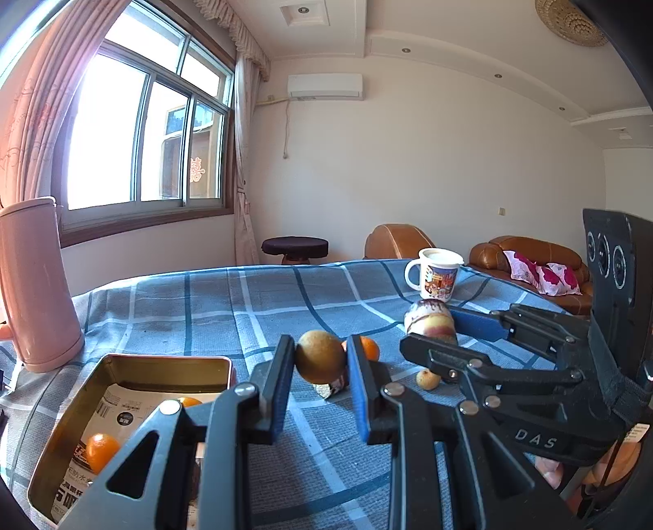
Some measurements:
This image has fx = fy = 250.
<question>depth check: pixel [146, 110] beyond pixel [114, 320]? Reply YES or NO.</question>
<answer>YES</answer>
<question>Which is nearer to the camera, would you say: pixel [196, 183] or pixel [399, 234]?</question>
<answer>pixel [399, 234]</answer>
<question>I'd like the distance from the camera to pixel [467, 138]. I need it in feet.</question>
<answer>6.9</answer>
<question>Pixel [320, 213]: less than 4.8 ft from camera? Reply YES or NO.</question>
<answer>NO</answer>
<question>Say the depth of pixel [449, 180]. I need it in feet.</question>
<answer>7.4</answer>
